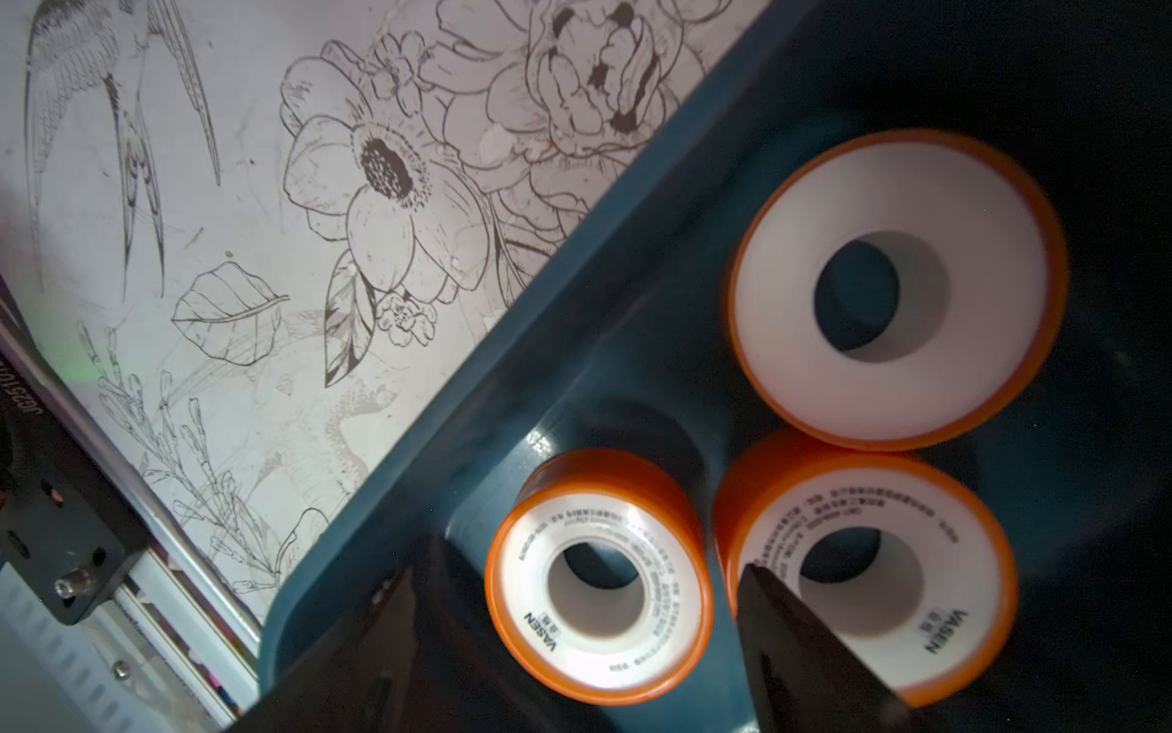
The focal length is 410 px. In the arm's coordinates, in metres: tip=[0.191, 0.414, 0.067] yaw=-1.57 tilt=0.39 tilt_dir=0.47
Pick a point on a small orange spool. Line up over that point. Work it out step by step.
Small orange spool: at (599, 609)
Where the gripper would land: (593, 540)
Gap right in the image ≈ 0.000 m
Gap up in the image ≈ -0.030 m
Image right, in the arm's axes = (cos(yaw), sin(yaw)) = (cos(-1.57), sin(-1.57)) = (0.001, -1.000)
Image up, in the arm's axes = (-sin(yaw), cos(yaw)) = (1.000, 0.001)
Move = gap right × image right + gap up × image up = 0.000 × (0.001, -1.000) + (-0.030) × (1.000, 0.001) = (-0.030, 0.000) m
Goal = tip + move = (0.191, 0.414) + (-0.030, 0.000) = (0.161, 0.414) m
Length of the move = √((-0.030)² + 0.000²) = 0.030 m
Lined up before moving (within 0.02 m)? 0.030 ≥ 0.02, so no
